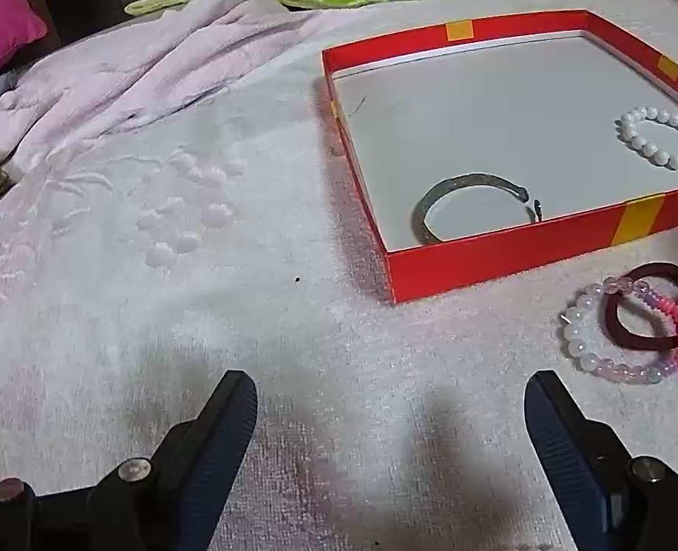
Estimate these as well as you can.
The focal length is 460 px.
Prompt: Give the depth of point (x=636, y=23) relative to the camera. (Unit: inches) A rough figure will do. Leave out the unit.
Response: 16

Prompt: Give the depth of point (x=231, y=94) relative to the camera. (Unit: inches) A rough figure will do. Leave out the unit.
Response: 18

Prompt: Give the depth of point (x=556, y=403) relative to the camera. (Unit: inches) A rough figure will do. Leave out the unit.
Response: 4

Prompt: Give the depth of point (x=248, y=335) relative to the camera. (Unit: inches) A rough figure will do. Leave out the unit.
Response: 9

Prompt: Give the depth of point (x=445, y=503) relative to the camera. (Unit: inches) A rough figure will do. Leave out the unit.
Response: 6

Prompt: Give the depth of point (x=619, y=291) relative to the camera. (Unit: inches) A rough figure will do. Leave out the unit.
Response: 7

